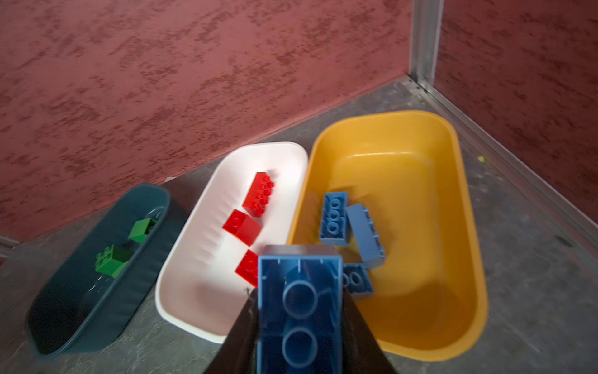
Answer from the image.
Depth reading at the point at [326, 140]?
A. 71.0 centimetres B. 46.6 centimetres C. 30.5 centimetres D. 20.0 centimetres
C
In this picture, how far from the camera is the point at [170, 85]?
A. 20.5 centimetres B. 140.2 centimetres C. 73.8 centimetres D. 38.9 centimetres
D
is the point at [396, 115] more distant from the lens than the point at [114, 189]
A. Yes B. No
B
